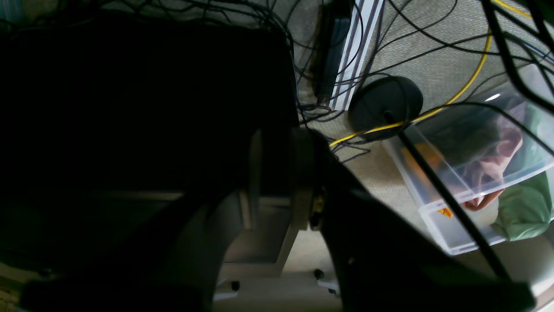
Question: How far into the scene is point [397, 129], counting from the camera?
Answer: 68.3 centimetres

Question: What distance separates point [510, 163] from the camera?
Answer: 63.6 centimetres

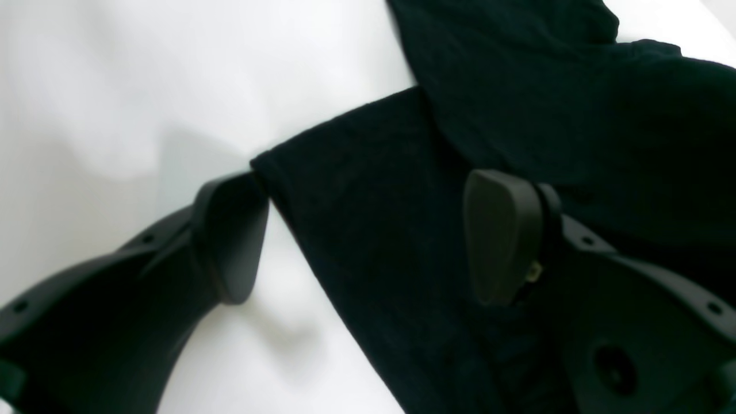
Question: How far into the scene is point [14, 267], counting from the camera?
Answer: 10.4 centimetres

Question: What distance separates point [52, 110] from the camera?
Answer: 11.5 centimetres

